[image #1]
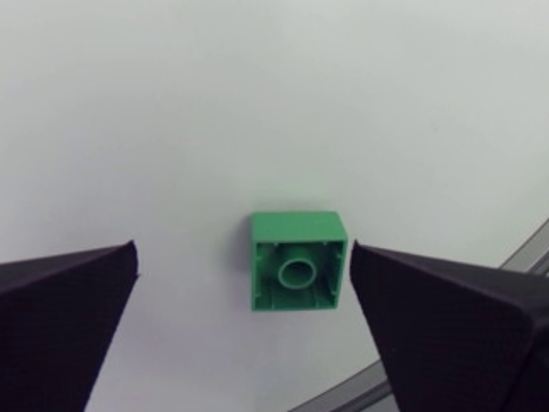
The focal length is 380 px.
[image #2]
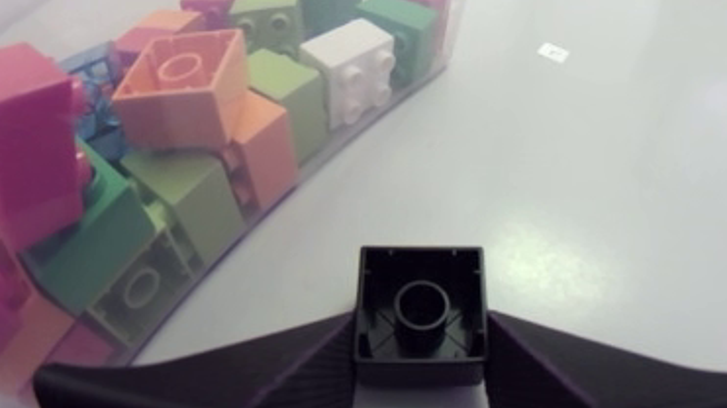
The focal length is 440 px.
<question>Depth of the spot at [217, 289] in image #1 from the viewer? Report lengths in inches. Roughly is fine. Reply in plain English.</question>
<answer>Estimated at 6 inches.</answer>
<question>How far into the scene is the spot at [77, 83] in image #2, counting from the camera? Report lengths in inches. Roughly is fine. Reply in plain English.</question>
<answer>About 3 inches from the camera.</answer>
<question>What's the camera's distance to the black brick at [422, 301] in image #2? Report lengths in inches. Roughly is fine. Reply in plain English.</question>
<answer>4 inches, roughly.</answer>
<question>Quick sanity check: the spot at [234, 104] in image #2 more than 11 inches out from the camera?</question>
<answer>nope</answer>
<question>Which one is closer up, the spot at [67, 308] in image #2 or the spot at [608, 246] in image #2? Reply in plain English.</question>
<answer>Closer: the spot at [67, 308] in image #2</answer>
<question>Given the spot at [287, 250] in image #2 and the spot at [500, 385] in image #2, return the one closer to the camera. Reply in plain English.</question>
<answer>Pretty sure it's the spot at [500, 385] in image #2.</answer>
